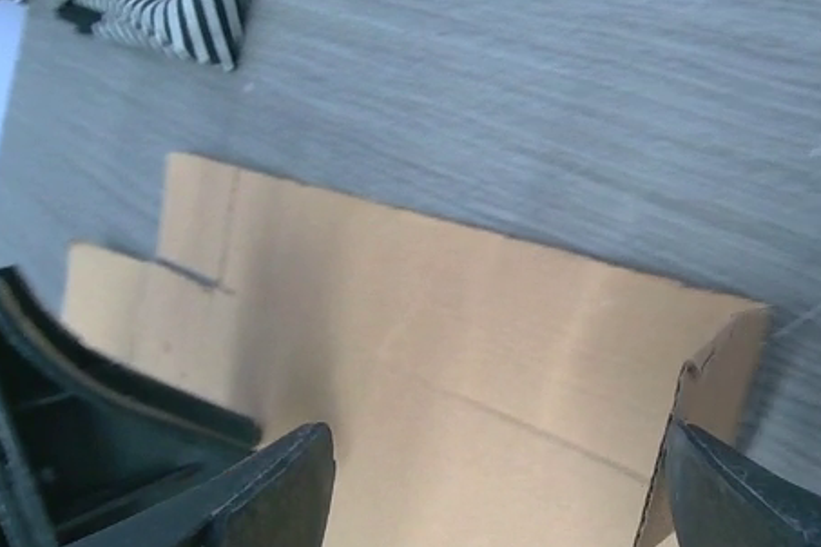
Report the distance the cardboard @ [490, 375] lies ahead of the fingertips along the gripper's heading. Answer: Approximately 7.0 centimetres
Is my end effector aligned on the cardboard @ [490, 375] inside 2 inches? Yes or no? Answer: No
